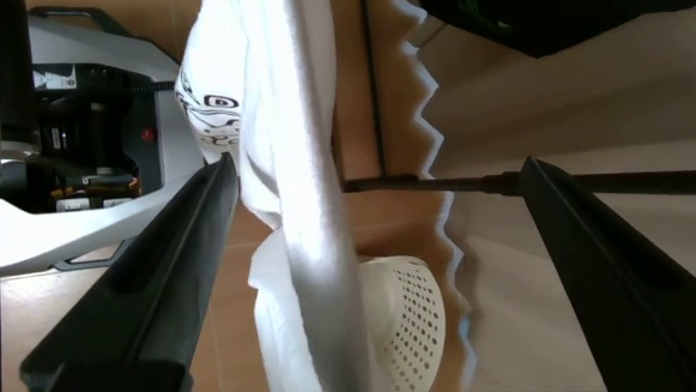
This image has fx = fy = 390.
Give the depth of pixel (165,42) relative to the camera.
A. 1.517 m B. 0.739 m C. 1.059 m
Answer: C
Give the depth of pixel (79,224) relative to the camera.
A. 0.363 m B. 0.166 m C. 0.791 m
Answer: C
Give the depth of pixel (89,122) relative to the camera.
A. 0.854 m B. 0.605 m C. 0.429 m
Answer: A
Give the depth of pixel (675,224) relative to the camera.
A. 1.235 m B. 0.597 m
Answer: B
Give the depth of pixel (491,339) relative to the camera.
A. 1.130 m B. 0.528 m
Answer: A
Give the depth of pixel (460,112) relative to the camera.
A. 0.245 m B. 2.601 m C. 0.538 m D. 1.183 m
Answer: D
